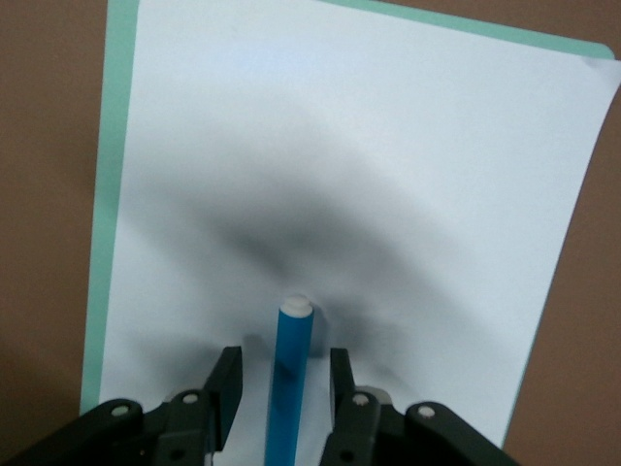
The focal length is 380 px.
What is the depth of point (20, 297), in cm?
18.4
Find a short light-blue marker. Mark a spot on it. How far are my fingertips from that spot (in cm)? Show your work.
Where the fingertips would meet: pixel (288, 371), depth ≈ 16.4 cm
Short light-blue marker: pixel (288, 383), depth ≈ 17.7 cm
Forward = object depth - fingertip depth = 17.7 - 16.4 = 1.3 cm
Right of the fingertips ≈ -0.1 cm
Down from the fingertips ≈ 1.1 cm
Total distance = √(forward² + right² + down²) = √(1.3² + (-0.1)² + 1.1²) = 1.7 cm
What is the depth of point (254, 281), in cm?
18.2
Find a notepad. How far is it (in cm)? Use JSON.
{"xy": [389, 175], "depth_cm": 17.3}
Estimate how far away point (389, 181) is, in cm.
17.4
